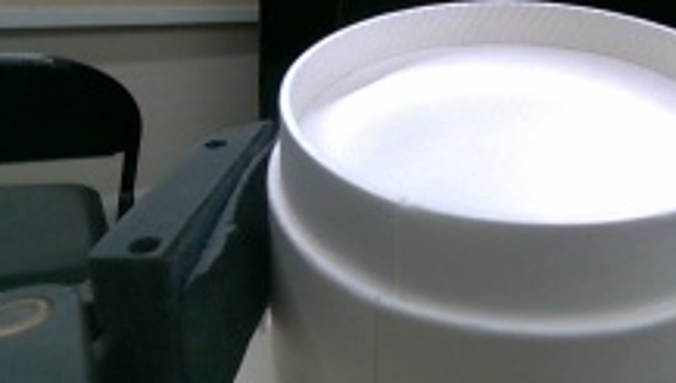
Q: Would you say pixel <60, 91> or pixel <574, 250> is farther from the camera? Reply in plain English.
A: Pixel <60, 91> is more distant.
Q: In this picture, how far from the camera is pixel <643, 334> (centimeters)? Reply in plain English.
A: 6.2 centimeters or so.
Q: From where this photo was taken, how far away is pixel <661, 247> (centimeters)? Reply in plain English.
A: The camera is 6.0 centimeters from pixel <661, 247>.
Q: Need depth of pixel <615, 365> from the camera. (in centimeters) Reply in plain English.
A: It's roughly 6.3 centimeters from the lens.
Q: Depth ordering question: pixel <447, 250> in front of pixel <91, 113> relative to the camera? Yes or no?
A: yes
